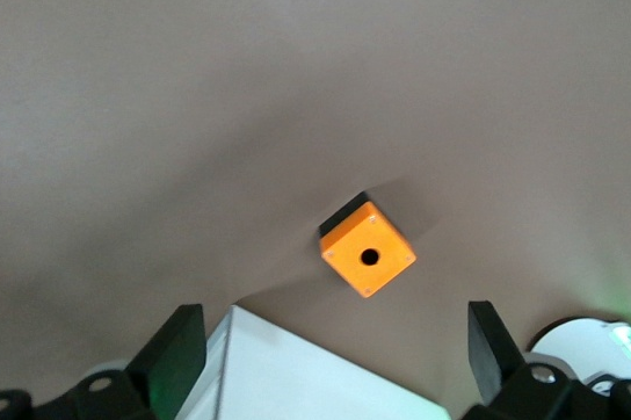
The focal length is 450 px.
| the orange box span across | 3.7 inches. |
